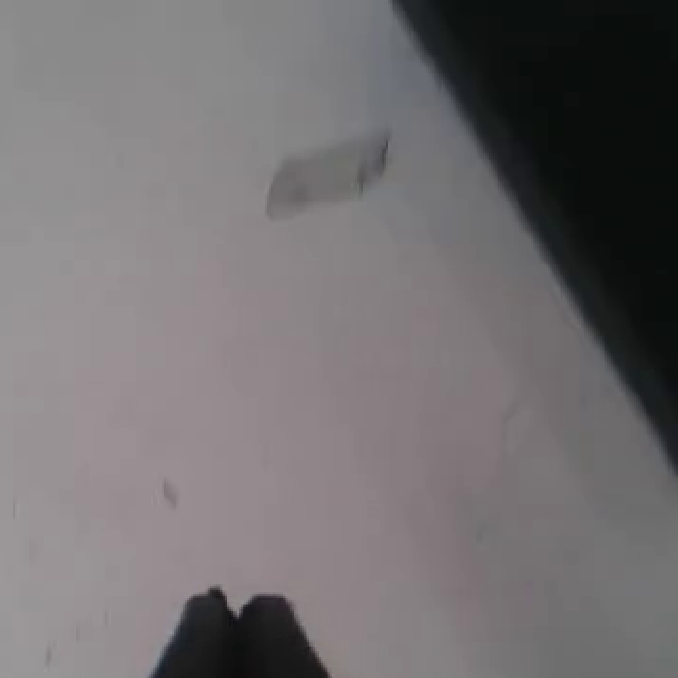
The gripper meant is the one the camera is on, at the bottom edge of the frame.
By how much should the gripper move forward to bring its tips level with the small pale scrap at pixel (327, 172)?
(1) 287 mm
(2) 532 mm
=> 1
I need to line up with the small pale scrap at pixel (327, 172). How far sideways?
(1) left: 40 mm
(2) right: 40 mm
=> 2
Identify whether the end effector should move up or down in the wrist image to point at the small pale scrap at pixel (327, 172).
(1) down
(2) up
=> 2
